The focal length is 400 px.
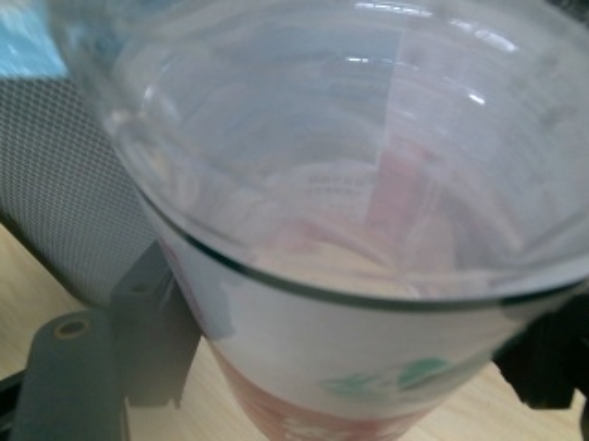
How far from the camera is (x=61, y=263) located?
0.923ft

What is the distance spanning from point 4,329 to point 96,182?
19.2 cm

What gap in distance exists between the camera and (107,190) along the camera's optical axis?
23.3 cm

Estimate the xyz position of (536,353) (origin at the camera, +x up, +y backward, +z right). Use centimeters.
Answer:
(-2.5, -7.5, 4.6)

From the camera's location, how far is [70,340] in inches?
2.44

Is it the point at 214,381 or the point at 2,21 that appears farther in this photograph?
the point at 214,381

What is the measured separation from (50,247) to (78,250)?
1.9 centimetres

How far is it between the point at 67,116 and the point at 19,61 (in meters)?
0.06

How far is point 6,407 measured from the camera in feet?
0.20

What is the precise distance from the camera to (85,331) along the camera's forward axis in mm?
64

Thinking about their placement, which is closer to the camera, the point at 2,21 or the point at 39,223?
the point at 2,21

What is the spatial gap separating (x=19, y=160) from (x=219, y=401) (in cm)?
18.6

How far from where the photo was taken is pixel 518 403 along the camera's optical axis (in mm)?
238

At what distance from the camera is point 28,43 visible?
0.456 feet

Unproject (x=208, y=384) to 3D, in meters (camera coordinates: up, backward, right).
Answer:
(-0.111, -0.270, -0.058)

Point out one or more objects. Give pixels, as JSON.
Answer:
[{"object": "bottle", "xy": [385, 221]}]

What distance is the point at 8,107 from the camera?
0.616 ft

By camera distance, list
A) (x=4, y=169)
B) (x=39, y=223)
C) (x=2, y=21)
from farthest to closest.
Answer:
(x=39, y=223), (x=4, y=169), (x=2, y=21)
